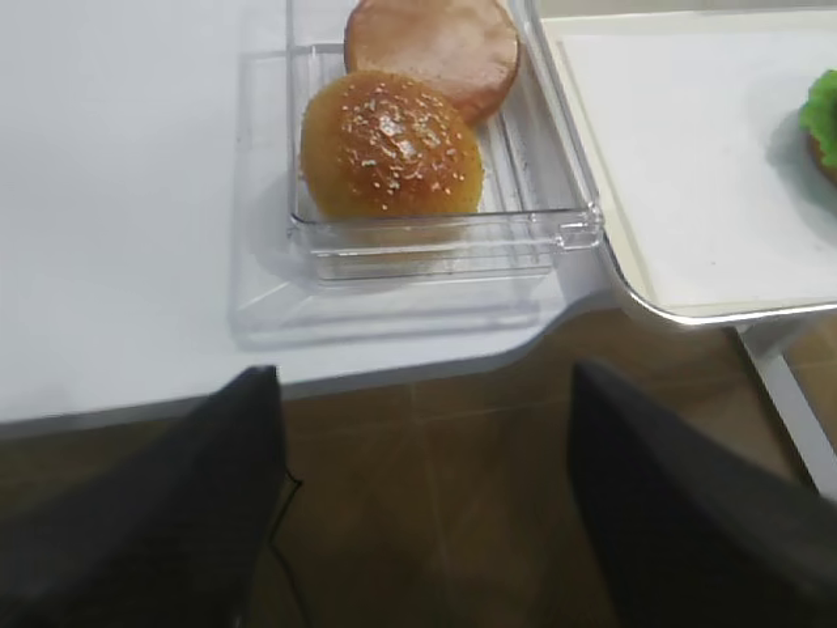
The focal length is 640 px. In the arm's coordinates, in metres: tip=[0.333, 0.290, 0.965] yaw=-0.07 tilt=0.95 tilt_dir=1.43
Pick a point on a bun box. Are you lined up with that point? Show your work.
Bun box: pixel (432, 223)
Spot straight below the gripper: (383, 565)
Gap right in the picture: about 0.015 m
Gap up in the picture: about 0.123 m
Picture right, in the arm's axes = (cos(yaw), sin(yaw)) = (cos(-0.07), sin(-0.07)) = (0.998, -0.070)
Picture up, in the arm's axes = (-sin(yaw), cos(yaw)) = (0.070, 0.998)
Move = gap right * picture right + gap up * picture up = 0.015 * (0.998, -0.070) + 0.123 * (0.070, 0.998) = (0.024, 0.122) m
Goal = tip + move = (0.333, 0.290) + (0.024, 0.122) = (0.357, 0.412) m
Length of the move = sqrt(0.024^2 + 0.122^2) = 0.124 m
Lined up (within 0.02 m)? 0.124 >= 0.02, so no
